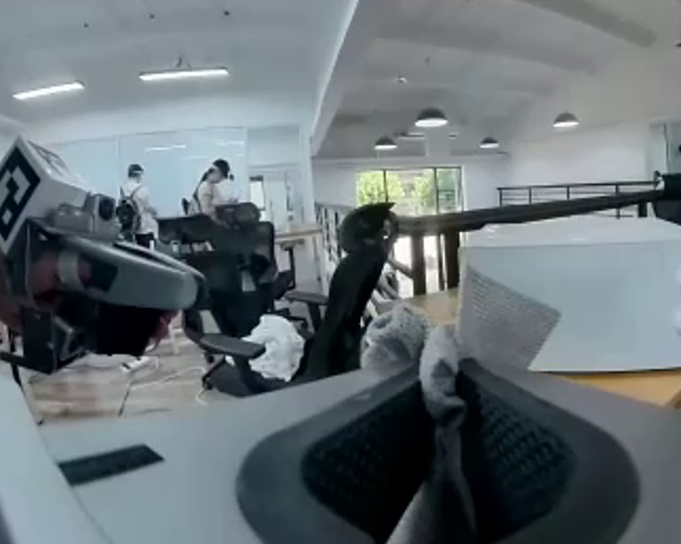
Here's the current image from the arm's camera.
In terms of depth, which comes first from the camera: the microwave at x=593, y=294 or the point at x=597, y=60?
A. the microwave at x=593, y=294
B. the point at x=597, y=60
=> A
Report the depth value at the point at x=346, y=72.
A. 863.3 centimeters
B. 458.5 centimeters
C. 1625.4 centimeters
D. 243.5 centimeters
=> D
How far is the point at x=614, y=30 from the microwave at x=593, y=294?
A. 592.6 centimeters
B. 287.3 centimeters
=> A
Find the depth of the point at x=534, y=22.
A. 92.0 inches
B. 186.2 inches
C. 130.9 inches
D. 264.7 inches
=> C
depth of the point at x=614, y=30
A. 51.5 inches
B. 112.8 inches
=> B
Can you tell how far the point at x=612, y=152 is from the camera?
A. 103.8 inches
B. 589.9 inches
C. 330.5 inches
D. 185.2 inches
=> D
